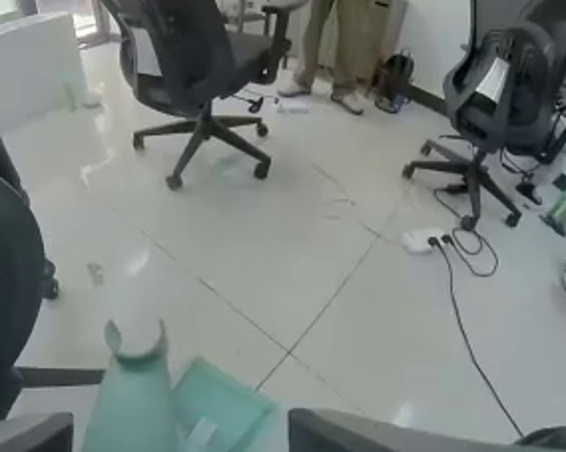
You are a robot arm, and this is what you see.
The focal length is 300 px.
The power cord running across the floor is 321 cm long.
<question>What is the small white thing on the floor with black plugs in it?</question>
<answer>It looks like a power strip or extension socket.</answer>
<question>Camera distance of the spot at (445, 108)? Use m. A rough figure will do.</question>
<answer>3.4 metres</answer>
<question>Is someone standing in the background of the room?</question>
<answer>Yes, the legs of a person can be seen near the top of the photo.</answer>
<question>If I'm looking through this camera, how far away is the spot at (266, 182)? Use m. A rough figure will do.</question>
<answer>1.8 metres</answer>
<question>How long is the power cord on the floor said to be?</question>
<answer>The power cord is said to be 321 cm long.</answer>
<question>How far off is the spot seen at (222, 419) from whoever took this picture? Use m. A rough figure will do.</question>
<answer>0.8 metres</answer>
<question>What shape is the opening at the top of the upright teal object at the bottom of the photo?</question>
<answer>A U-shaped curve</answer>
